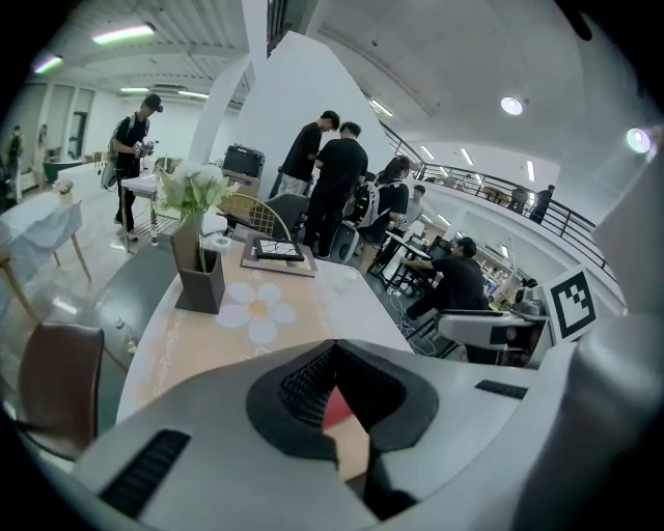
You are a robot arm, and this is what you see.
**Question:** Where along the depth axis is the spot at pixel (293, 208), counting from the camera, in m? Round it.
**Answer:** 1.0 meters.

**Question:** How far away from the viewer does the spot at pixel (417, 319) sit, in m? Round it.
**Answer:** 1.8 meters.

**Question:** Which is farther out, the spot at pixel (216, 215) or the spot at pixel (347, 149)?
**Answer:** The spot at pixel (347, 149).

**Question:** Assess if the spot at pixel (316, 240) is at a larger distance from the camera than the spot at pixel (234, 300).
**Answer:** Yes.

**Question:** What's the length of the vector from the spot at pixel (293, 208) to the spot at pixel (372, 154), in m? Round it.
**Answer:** 2.9 meters.

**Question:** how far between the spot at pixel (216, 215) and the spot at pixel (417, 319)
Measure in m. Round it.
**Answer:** 2.3 meters.

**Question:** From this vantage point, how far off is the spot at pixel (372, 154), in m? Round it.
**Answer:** 2.8 meters.

